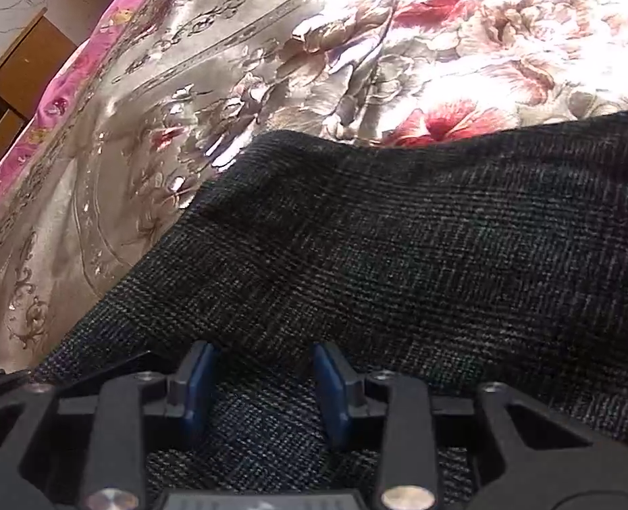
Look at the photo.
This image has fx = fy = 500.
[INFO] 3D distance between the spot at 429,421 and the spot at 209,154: 0.345 metres
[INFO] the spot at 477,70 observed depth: 0.286 metres
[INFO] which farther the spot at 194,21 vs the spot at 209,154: The spot at 194,21
